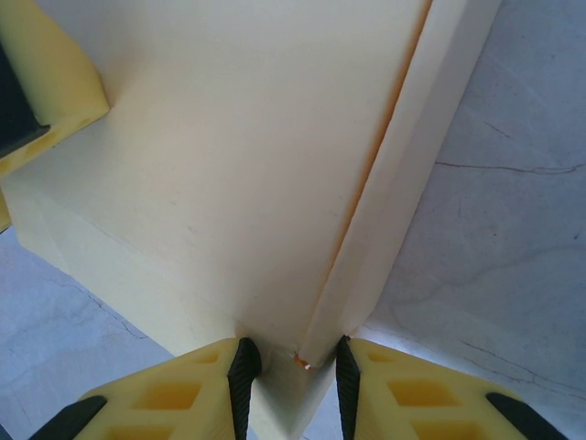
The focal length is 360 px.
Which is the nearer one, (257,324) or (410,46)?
(410,46)

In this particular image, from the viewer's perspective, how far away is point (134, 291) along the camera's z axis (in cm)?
12.0

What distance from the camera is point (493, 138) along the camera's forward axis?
9.0cm

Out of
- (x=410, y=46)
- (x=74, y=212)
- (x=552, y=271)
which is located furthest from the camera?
(x=74, y=212)

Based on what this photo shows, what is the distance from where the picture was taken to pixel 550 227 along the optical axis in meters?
0.086

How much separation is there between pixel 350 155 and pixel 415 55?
0.85 inches

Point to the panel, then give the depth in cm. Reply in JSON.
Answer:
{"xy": [230, 137], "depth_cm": 8.4}

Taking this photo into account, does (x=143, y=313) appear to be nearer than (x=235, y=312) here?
No

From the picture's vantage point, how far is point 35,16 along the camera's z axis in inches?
3.03

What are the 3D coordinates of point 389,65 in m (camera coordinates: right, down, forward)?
(0.019, -0.029, 0.067)

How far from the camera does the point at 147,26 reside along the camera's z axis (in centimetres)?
9.1

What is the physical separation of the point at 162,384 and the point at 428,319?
0.240ft

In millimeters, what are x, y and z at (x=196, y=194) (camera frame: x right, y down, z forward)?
(-24, -7, 92)

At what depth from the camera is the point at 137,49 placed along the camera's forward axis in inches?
3.67

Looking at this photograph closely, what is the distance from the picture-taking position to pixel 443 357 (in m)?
0.102

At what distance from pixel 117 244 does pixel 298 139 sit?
0.237ft

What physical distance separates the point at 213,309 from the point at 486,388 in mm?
66

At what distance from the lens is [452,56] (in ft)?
0.233
